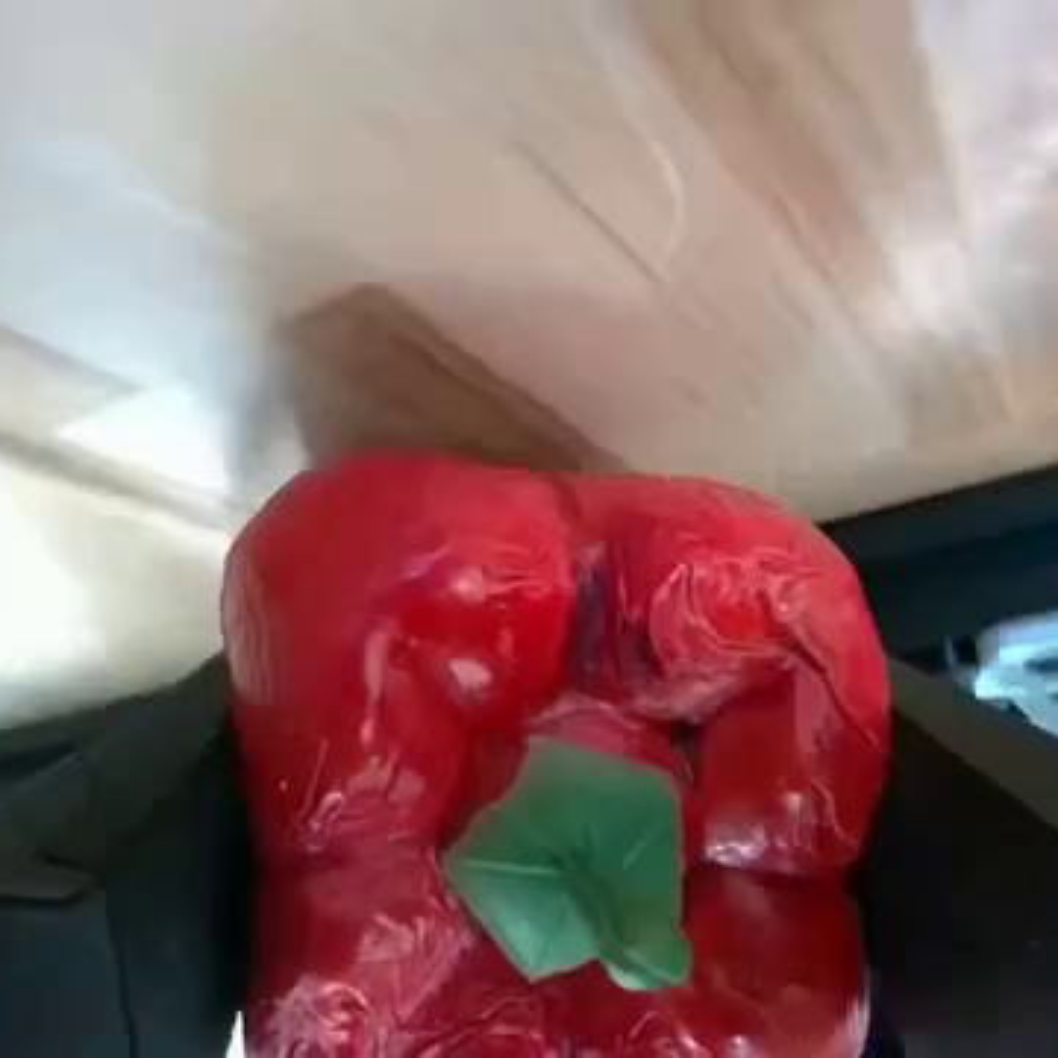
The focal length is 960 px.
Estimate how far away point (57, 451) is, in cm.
11.2
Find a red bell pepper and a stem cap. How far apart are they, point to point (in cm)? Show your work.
Red bell pepper: at (553, 768), depth ≈ 7.7 cm
Stem cap: at (568, 853), depth ≈ 7.5 cm
Difference in the image plane ≈ 0.6 cm
Depth difference = 7.7 − 7.5 = 0.2 cm
Straight-line distance = √(difference in the image plane² + depth difference²) = √(0.6² + 0.2²) = 0.6 cm
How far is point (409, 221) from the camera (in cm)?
7.8
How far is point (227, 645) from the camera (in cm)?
8.6
